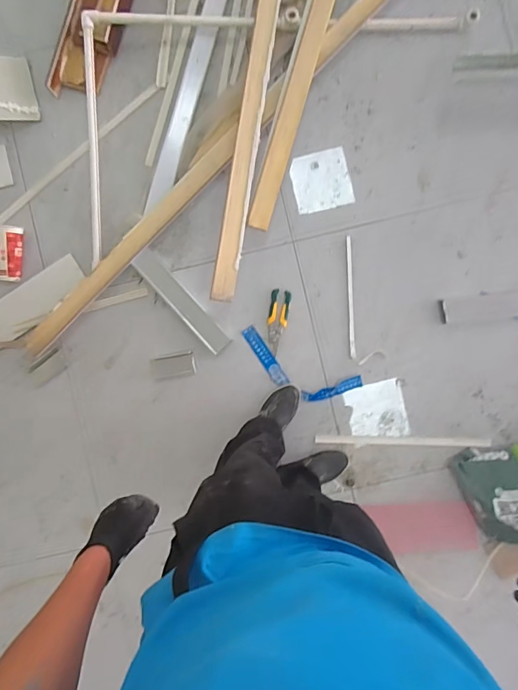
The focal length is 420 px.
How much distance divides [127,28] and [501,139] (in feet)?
3.163

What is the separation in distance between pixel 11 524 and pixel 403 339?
1170 millimetres

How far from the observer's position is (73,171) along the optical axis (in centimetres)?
108.3

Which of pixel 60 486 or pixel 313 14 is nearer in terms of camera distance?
pixel 313 14

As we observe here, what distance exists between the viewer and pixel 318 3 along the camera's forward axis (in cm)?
99.2

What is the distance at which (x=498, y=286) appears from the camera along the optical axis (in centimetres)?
107.3

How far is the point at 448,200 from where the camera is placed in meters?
1.078

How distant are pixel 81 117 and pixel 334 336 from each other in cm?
86.4

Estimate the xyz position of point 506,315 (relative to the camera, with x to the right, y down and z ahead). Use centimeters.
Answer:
(64.1, -7.6, 107.5)

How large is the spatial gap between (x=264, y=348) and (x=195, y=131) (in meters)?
0.593

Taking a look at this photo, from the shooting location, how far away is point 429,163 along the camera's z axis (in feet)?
3.502

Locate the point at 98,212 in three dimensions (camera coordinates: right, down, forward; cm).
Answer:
(-42.2, -34.8, 109.4)

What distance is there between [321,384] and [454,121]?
2.440ft

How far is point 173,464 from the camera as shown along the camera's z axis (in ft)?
3.737

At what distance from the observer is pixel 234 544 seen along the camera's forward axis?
0.465m

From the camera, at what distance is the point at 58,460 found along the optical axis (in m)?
1.135

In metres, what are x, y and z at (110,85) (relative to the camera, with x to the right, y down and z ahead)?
(-0.385, -0.671, 1.077)

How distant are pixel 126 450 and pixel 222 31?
111.8cm

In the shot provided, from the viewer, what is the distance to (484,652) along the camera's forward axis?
100.1cm
